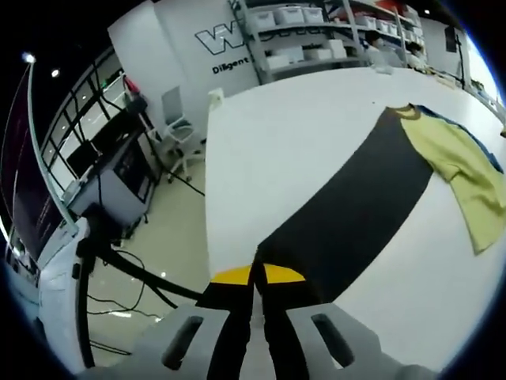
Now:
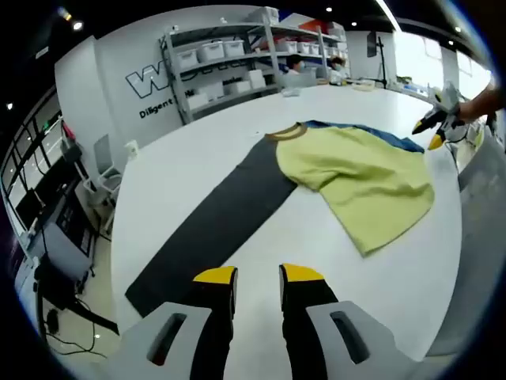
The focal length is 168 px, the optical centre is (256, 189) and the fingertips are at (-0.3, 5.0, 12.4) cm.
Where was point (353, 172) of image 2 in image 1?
[469, 173]
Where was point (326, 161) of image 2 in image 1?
[450, 154]
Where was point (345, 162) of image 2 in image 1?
[464, 161]
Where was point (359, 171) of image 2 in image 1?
[472, 174]
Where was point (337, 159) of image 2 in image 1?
[459, 156]
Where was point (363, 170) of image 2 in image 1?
[474, 174]
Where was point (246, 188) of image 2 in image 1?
[389, 159]
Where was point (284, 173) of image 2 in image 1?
[421, 155]
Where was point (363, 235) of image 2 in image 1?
[477, 235]
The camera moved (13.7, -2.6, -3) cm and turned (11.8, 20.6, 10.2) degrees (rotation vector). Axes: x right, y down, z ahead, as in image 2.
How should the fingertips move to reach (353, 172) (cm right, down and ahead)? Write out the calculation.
In image 1: (469, 173)
Lens distortion: too large to triangulate
Depth ≈ 25.7 cm
Right of the camera ≈ 16.8 cm
Down from the camera ≈ -3.0 cm
From the fingertips = (right, down, depth) - fingertips = (16.8, -3.0, 25.7) - (-0.3, 5.0, 12.4) = (17.1, -8.0, 13.3) cm
Between the fingers? no
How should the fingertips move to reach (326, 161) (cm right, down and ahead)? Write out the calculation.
In image 1: (450, 154)
Lens distortion: too large to triangulate
Depth ≈ 29.5 cm
Right of the camera ≈ 13.2 cm
Down from the camera ≈ -5.3 cm
From the fingertips = (right, down, depth) - fingertips = (13.2, -5.3, 29.5) - (-0.3, 5.0, 12.4) = (13.5, -10.3, 17.1) cm
Between the fingers? no
